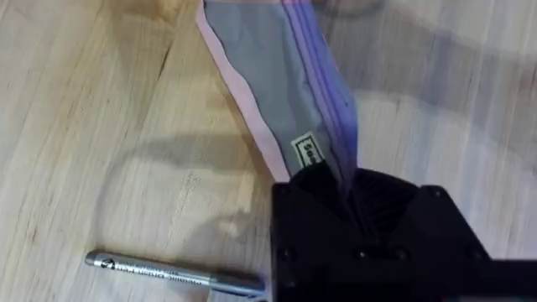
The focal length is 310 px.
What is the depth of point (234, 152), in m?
0.264
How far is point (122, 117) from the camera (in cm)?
25.9
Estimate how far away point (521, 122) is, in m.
0.289
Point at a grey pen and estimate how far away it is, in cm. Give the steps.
Position in the image: (243, 286)
Opposite edges: (86, 258), (264, 289)
Size in pixels = √((264 − 86)² + (289 − 258)²) = 181 px
Physical size ≈ 14.1 cm
Depth = focal length × physical size ÷ size in pixels = 310 × 14.1 ÷ 181 = 24.1 cm
